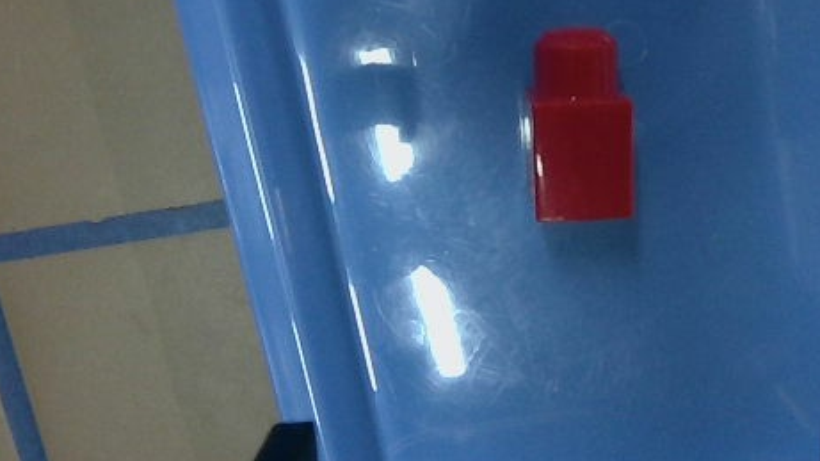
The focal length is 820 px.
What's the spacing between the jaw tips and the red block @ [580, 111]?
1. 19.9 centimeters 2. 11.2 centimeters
2. 11.2 centimeters

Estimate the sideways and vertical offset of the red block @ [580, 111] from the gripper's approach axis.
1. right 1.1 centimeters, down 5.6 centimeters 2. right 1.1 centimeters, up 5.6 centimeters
2. right 1.1 centimeters, up 5.6 centimeters

